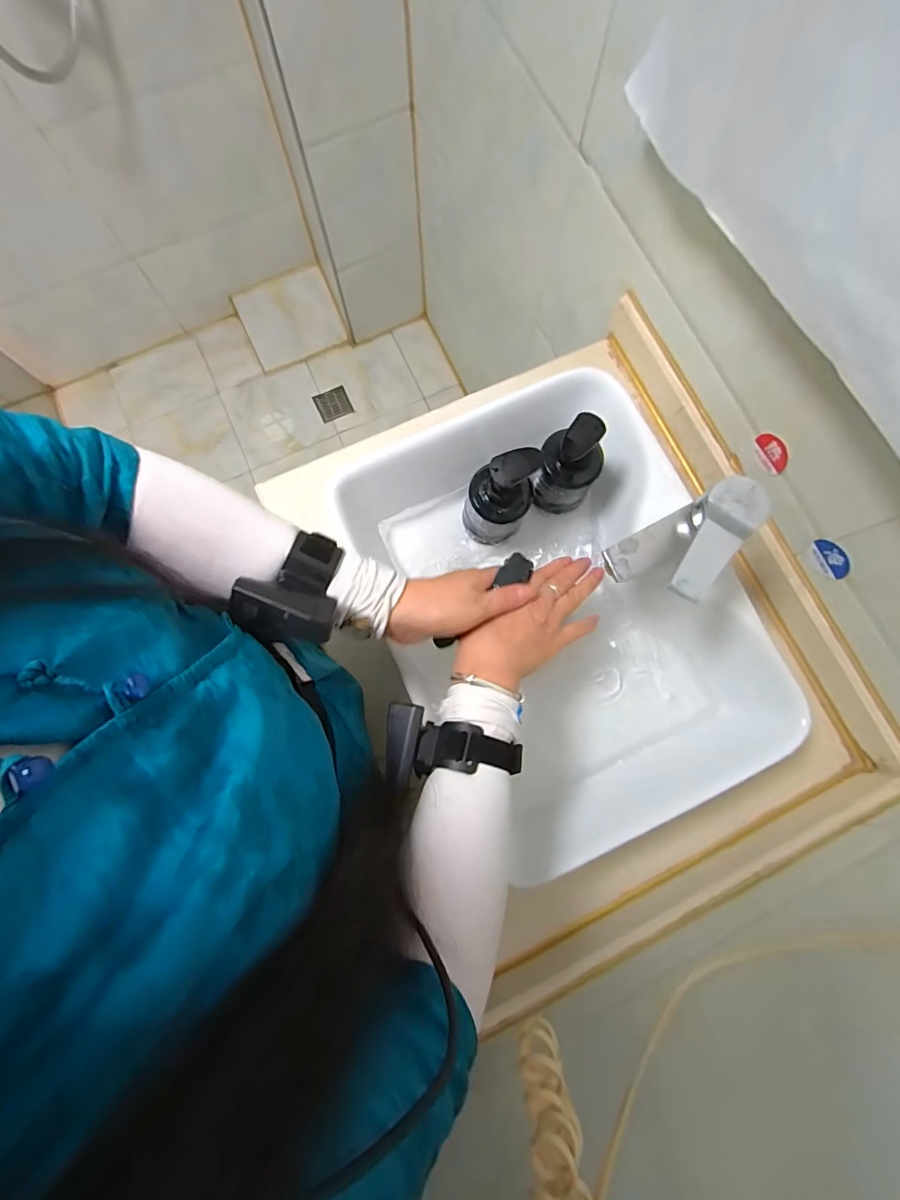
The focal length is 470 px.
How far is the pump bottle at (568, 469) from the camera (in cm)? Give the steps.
Endpoints: (582, 412), (558, 513)
Physical size ≈ 11.6 cm
Apparent size = sqrt((582 - 558)^2 + (513 - 412)^2) = 104 px
Depth = focal length * physical size / apparent size = 470 * 11.6 / 104 = 52.4 cm
